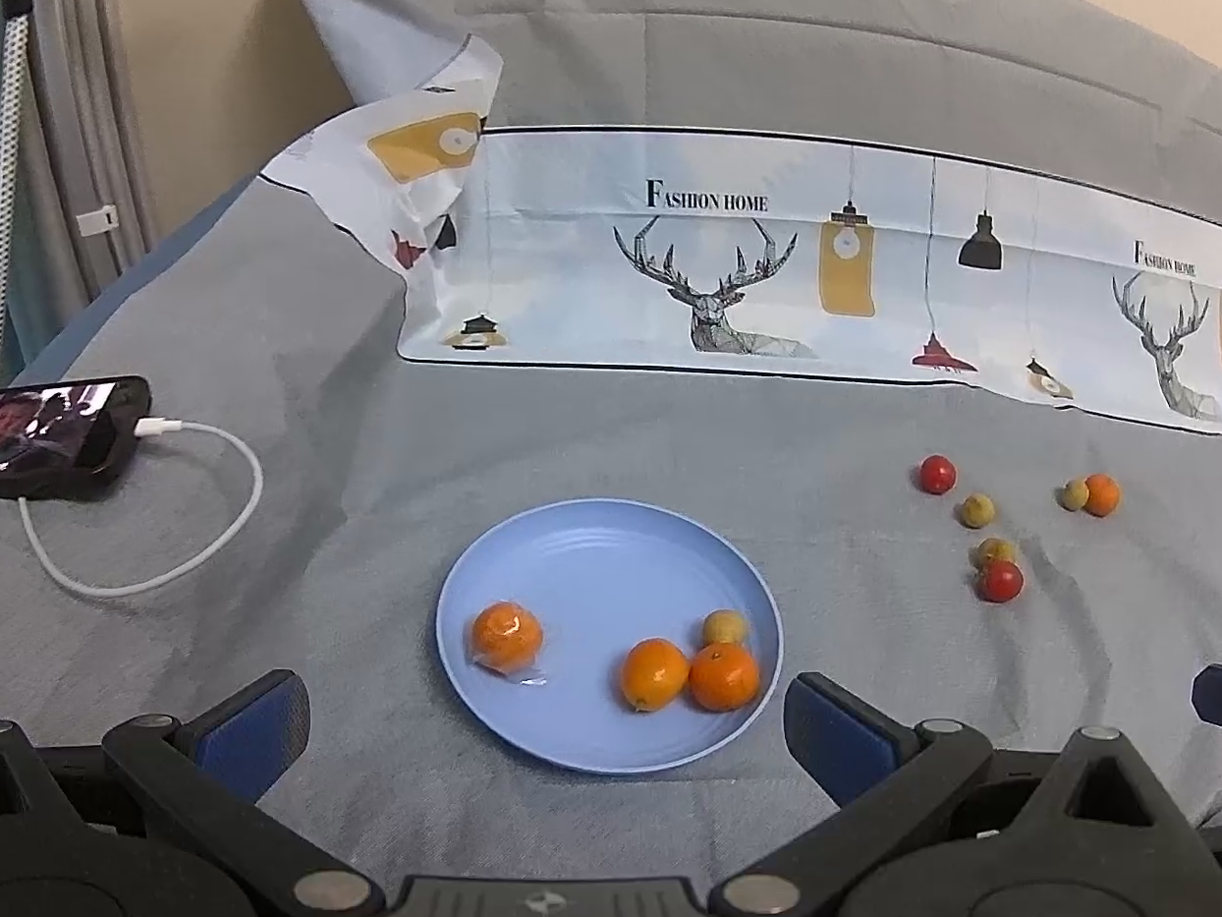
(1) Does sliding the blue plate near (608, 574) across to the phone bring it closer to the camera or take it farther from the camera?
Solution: closer
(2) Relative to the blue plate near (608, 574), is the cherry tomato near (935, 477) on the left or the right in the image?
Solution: right
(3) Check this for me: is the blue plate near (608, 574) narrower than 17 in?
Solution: Yes.
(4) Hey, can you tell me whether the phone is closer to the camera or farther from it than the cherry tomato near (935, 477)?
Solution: closer
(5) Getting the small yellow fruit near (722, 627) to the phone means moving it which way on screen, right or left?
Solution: left
